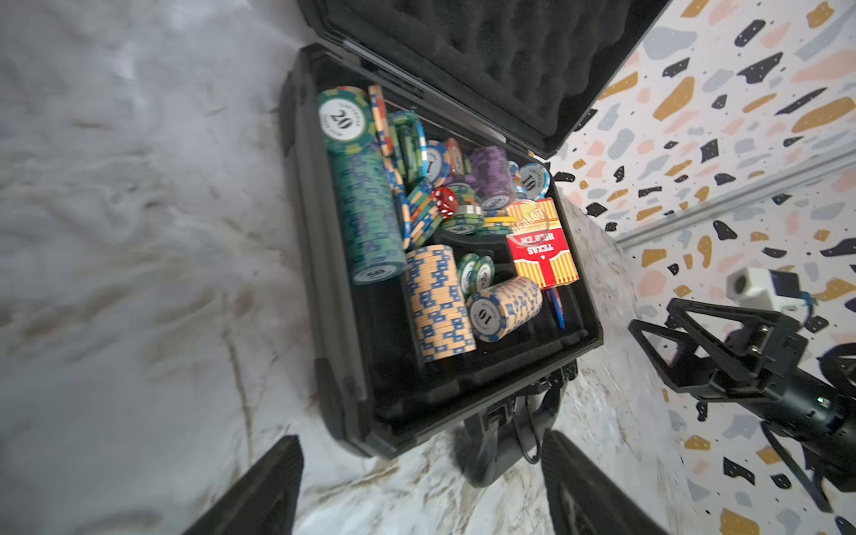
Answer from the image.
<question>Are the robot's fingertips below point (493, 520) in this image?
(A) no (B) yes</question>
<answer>(A)</answer>
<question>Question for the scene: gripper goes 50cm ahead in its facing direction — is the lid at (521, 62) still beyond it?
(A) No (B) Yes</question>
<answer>(A)</answer>
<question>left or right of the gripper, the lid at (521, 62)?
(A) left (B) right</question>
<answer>(B)</answer>
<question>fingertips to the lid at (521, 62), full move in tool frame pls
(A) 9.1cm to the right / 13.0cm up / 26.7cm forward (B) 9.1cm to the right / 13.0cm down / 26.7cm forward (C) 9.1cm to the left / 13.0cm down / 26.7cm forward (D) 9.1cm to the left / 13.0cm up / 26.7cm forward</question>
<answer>(A)</answer>
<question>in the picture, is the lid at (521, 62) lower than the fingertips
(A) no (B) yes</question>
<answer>(A)</answer>
